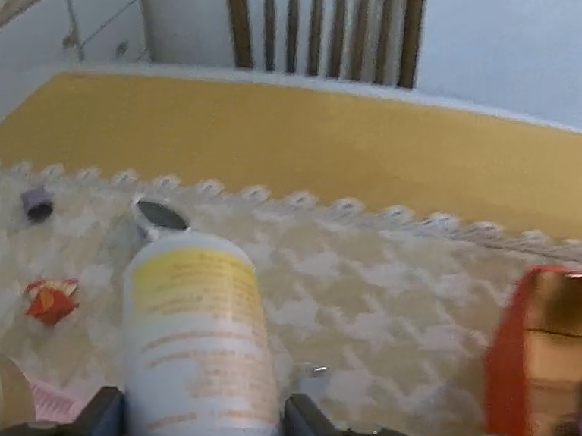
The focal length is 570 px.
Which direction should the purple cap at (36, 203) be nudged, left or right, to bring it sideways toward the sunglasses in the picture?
right

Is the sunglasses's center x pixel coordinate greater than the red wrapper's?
yes

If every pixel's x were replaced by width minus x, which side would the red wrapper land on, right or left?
right

